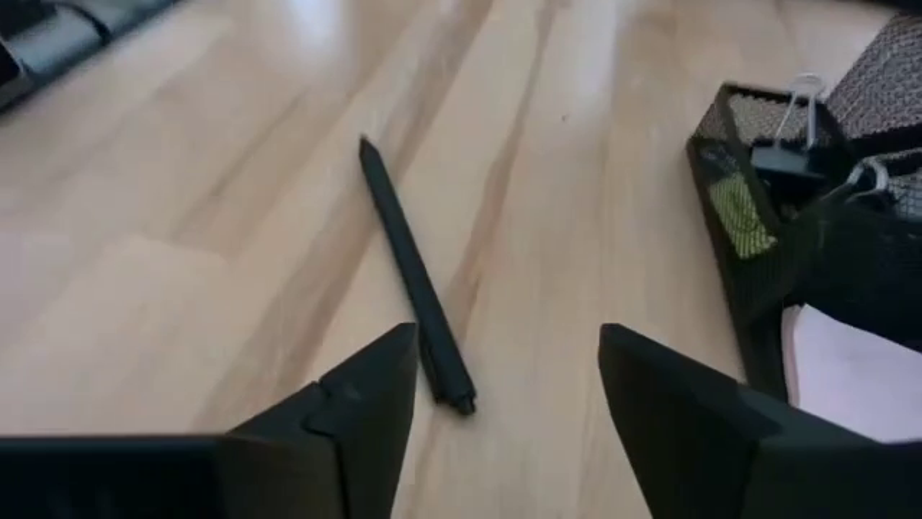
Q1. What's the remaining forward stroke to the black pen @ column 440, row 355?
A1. 1.7 inches

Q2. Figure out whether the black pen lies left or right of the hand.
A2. Left

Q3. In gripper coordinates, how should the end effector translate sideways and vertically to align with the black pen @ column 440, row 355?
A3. Left: 0.7 inches / down: 1.2 inches

